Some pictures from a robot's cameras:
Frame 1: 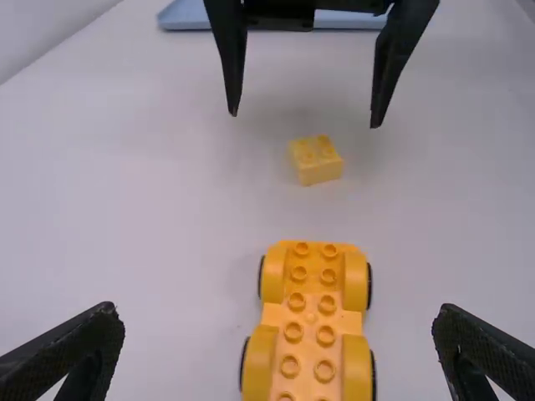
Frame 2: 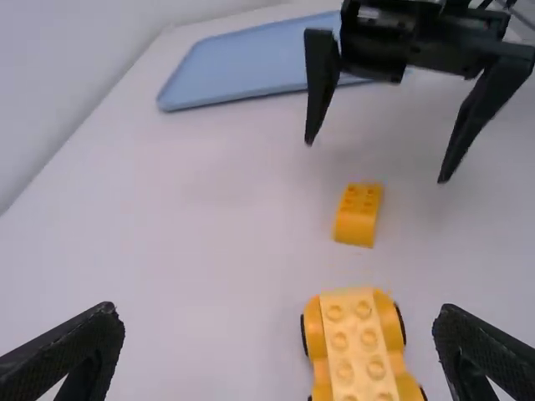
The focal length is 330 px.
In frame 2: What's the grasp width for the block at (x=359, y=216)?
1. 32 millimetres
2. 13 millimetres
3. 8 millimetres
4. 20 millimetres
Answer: 1. 32 millimetres
